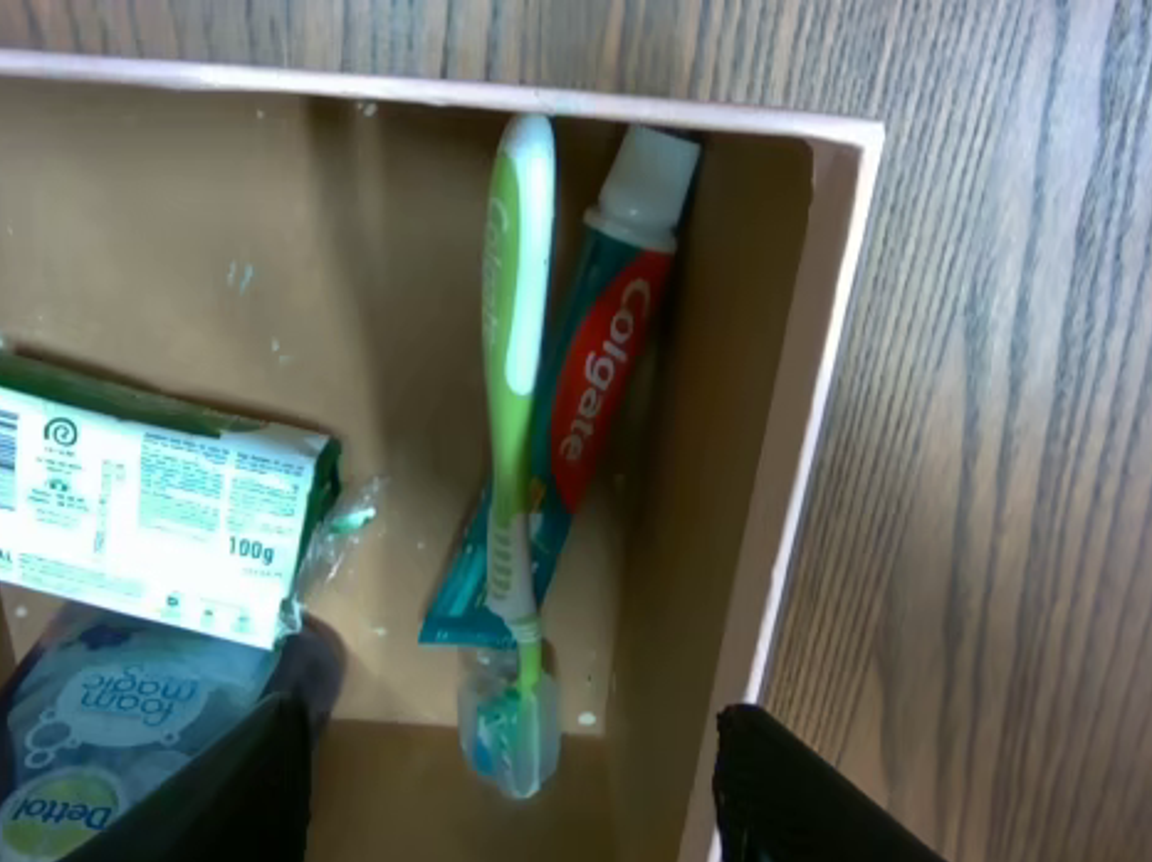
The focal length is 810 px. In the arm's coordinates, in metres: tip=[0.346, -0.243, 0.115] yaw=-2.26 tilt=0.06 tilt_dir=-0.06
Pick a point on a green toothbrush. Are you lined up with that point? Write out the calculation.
Green toothbrush: pixel (520, 732)
Where the gripper would land: (529, 471)
Error right in the image ≈ -0.002 m
Error up in the image ≈ -0.089 m
Image right, in the arm's axes = (cos(yaw), sin(yaw)) = (cos(-2.26), sin(-2.26)) = (-0.636, -0.772)
Image up, in the arm's axes = (-sin(yaw), cos(yaw)) = (0.772, -0.636)
Move = error right × image right + error up × image up = -0.002 × (-0.636, -0.772) + (-0.089) × (0.772, -0.636) = (-0.067, 0.058) m
Target = tip + move = (0.346, -0.243) + (-0.067, 0.058) = (0.279, -0.185) m
Distance to move = √((-0.067)² + 0.058²) = 0.089 m
Lined up (within 0.02 m)? 0.089 ≥ 0.02, so no
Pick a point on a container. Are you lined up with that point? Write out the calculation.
Container: pixel (189, 225)
Where the gripper would land: (529, 471)
Error right in the image ≈ -0.086 m
Error up in the image ≈ 0.040 m
Image right, in the arm's axes = (cos(yaw), sin(yaw)) = (cos(-2.26), sin(-2.26)) = (-0.636, -0.772)
Image up, in the arm's axes = (-sin(yaw), cos(yaw)) = (0.772, -0.636)
Move = error right × image right + error up × image up = -0.086 × (-0.636, -0.772) + 0.040 × (0.772, -0.636) = (0.086, 0.041) m
Target = tip + move = (0.346, -0.243) + (0.086, 0.041) = (0.432, -0.202) m
Distance to move = √(0.086² + 0.041²) = 0.095 m
Lined up (within 0.02 m)? 0.095 ≥ 0.02, so no
